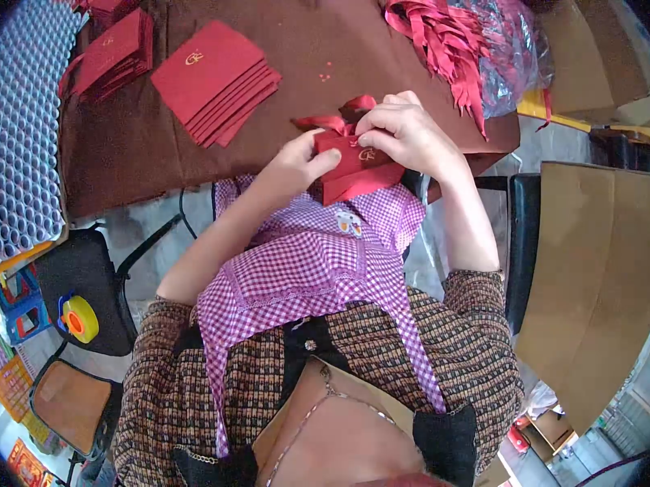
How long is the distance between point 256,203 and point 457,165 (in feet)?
0.750

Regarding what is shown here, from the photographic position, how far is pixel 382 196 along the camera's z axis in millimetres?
413

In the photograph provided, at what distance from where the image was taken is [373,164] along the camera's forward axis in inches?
13.67

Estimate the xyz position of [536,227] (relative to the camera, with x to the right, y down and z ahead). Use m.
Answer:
(0.541, -0.039, 0.469)

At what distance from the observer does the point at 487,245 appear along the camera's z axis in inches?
11.39

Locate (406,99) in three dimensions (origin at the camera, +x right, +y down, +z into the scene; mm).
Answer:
(97, -171, 251)

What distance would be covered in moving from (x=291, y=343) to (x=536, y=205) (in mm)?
638

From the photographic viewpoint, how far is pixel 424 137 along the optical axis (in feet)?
0.735

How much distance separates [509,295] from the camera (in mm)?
547

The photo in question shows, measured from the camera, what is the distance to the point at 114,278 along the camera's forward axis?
45.4 cm

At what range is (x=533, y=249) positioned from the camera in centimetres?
48.6

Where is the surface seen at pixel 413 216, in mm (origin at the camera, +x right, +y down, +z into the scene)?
(157, -47, 425)

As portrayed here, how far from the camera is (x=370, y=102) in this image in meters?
0.284

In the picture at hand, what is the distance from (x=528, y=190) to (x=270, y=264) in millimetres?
607

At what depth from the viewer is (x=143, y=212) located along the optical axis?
0.806m

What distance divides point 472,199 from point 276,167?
23.5 cm

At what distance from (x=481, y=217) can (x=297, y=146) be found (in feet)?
0.810
